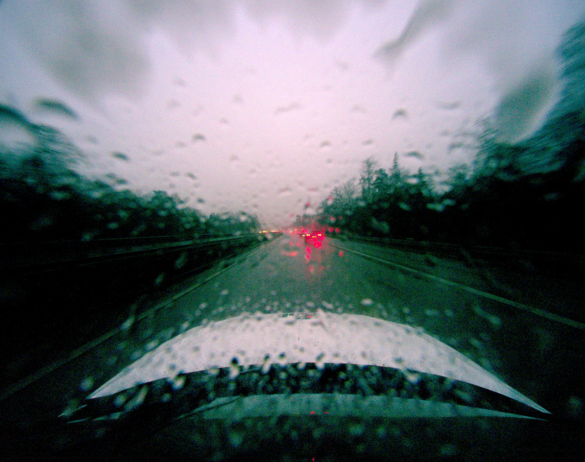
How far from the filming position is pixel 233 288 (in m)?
5.88

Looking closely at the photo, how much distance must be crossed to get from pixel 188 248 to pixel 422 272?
938 centimetres

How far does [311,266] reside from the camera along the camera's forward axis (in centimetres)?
920

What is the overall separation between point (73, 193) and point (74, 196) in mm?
408

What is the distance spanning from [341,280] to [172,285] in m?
4.90

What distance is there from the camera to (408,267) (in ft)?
29.0

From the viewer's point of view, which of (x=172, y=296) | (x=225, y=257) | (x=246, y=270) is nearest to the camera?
(x=172, y=296)

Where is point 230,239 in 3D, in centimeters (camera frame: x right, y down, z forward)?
(-538, 79, 1783)

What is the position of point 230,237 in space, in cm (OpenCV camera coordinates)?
(-537, 62, 1778)

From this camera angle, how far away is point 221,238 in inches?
592

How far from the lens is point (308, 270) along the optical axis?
8.40 meters

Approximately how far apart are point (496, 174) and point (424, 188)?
37.7 meters

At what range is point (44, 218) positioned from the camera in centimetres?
2786

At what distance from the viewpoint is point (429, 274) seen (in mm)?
7453

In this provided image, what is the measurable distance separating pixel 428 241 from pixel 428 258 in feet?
3.60

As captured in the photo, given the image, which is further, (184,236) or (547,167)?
(547,167)

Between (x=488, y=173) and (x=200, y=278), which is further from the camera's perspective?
(x=488, y=173)

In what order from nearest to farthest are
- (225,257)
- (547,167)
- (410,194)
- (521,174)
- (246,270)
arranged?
(246,270) → (225,257) → (547,167) → (521,174) → (410,194)

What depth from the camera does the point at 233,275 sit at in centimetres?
742

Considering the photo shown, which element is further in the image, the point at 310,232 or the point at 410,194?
the point at 410,194

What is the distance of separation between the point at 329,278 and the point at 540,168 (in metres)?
19.6

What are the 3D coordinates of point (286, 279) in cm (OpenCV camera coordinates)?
(-33, 151, 674)

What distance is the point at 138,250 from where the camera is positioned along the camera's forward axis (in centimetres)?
707
